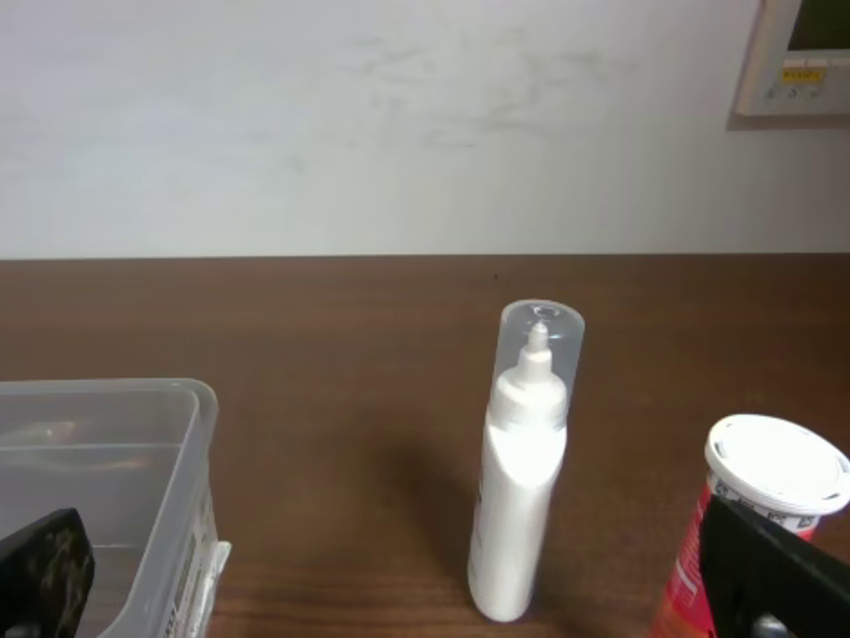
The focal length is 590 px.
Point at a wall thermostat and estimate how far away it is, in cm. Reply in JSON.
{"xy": [830, 53], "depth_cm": 50.5}
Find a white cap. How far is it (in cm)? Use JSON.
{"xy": [781, 466], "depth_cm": 15.5}
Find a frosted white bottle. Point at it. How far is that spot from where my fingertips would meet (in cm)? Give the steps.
Where the fingertips would meet: at (369, 541), depth ≈ 9.5 cm
Frosted white bottle: at (523, 448), depth ≈ 21.8 cm
Ahead = object depth − fingertip depth = 21.8 − 9.5 = 12.3 cm
Right of the fingertips ≈ 5.7 cm
Down from the fingertips ≈ 1.1 cm
Straight-line distance = √(ahead² + right² + down²) = √(12.3² + 5.7² + 1.1²) = 13.6 cm
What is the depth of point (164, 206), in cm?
59.9
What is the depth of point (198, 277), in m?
0.585
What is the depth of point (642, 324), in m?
0.491
